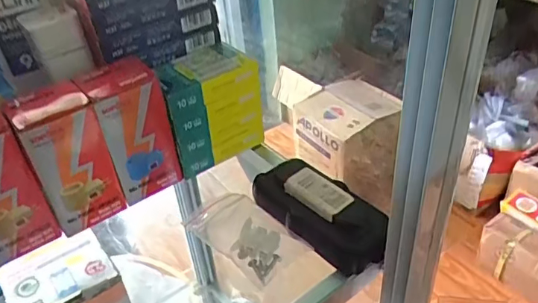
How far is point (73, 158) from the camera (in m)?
0.33
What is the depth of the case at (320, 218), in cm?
35.1
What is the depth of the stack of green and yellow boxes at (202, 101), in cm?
40.4
